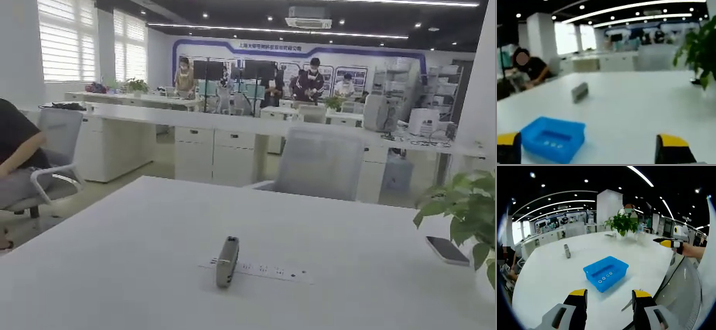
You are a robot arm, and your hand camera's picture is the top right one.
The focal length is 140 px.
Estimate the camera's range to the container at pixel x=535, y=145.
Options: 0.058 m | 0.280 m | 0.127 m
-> 0.280 m
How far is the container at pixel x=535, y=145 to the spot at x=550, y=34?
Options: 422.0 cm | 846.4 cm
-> 422.0 cm
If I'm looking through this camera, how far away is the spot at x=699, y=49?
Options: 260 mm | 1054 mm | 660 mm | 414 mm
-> 414 mm
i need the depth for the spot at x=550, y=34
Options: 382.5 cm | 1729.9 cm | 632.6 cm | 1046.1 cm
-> 382.5 cm
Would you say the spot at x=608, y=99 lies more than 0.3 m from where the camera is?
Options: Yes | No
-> Yes
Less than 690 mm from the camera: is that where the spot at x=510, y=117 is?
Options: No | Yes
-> Yes
